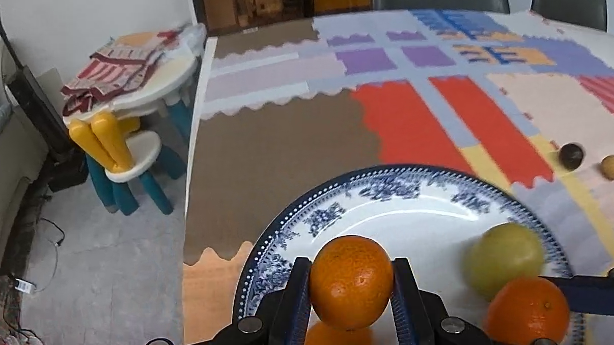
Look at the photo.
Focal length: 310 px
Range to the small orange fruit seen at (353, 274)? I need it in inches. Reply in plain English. Along the camera's viewing axis, the small orange fruit seen at (353, 274) is 3.9 inches out.
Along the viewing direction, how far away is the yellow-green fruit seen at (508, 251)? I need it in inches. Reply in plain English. The distance between the lens and the yellow-green fruit seen at (508, 251) is 6.0 inches.
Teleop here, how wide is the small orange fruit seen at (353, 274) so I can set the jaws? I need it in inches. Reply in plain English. Measured across, the small orange fruit seen at (353, 274) comes to 1.1 inches.
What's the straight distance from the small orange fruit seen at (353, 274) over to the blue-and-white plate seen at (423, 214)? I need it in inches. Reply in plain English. The direct distance between the small orange fruit seen at (353, 274) and the blue-and-white plate seen at (423, 214) works out to 5.0 inches.
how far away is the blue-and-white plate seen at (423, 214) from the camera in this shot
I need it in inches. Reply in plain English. In this image, the depth of the blue-and-white plate seen at (423, 214) is roughly 8.5 inches.
